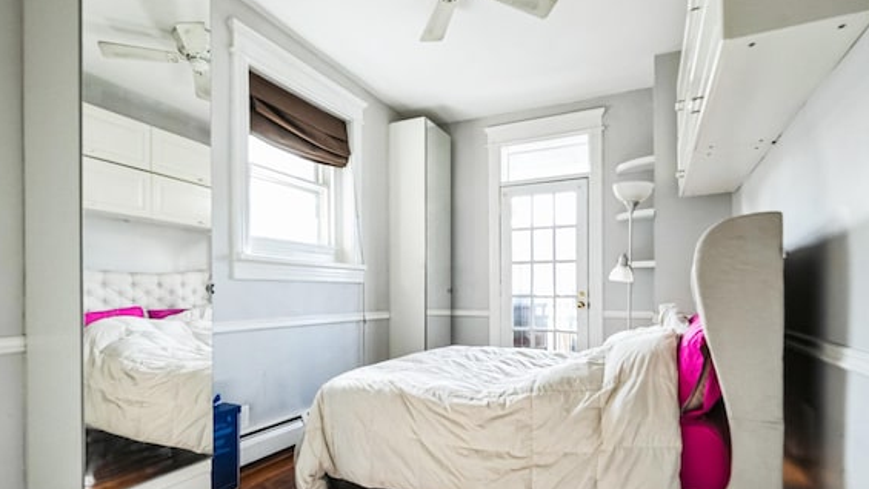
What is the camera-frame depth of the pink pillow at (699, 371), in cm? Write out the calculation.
Edge pixels: (690, 318), (709, 412)
Real size across the line of sight ≈ 32.1 cm
Size in pixels = √((709 − 690)² + (412 − 318)²) = 96 px
Focal length ≈ 420 px
Depth = focal length × real size ÷ size in pixels = 420 × 32.1 ÷ 96 = 140.4 cm
